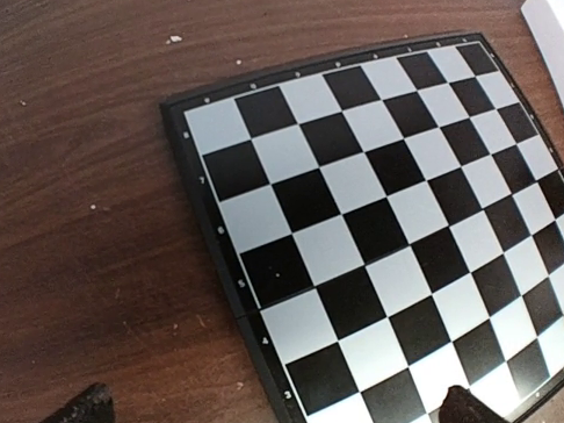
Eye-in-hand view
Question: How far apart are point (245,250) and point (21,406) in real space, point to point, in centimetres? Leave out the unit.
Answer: 17.3

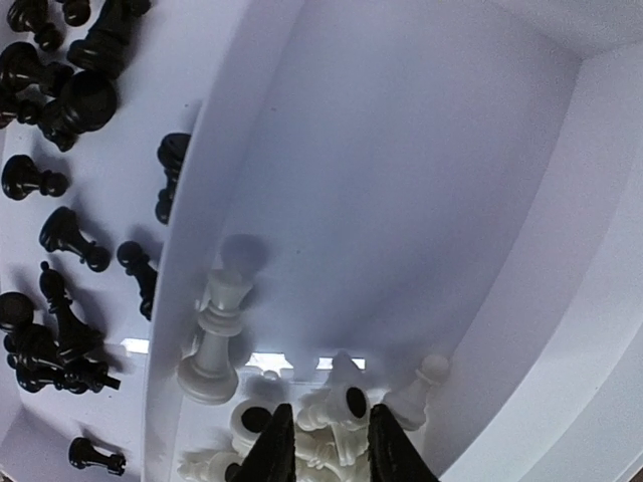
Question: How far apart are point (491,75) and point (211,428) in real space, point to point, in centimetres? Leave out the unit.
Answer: 15.0

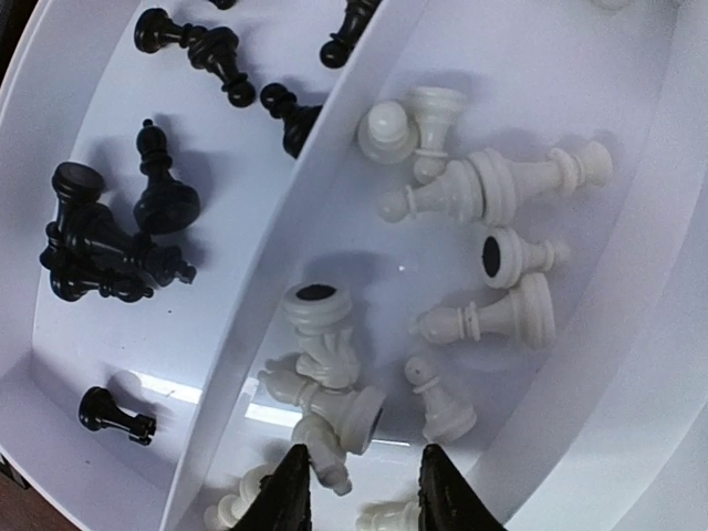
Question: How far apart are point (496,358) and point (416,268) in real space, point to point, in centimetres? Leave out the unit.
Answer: 3.5

